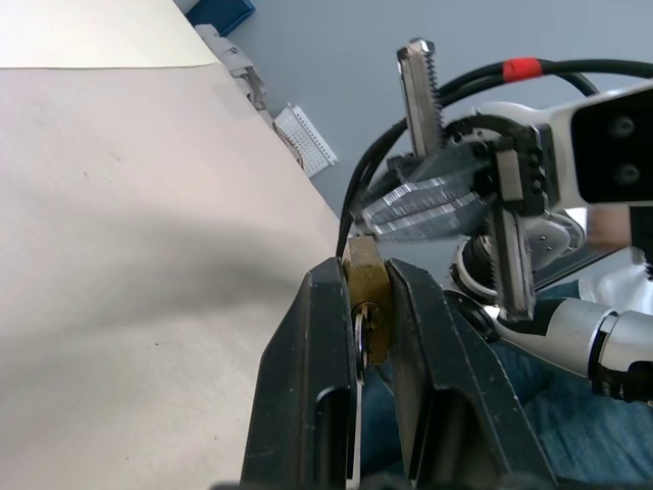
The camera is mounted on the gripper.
* **the surface at (99, 223) depth from viewpoint:** 24.1 cm
* **the surface at (136, 170) depth from viewpoint:** 29.8 cm
* **depth of the surface at (28, 68):** 26.1 cm
* **the surface at (222, 98) camera range:** 53.4 cm
* **the surface at (137, 382) vs the surface at (473, 72) farther:** The surface at (137, 382)
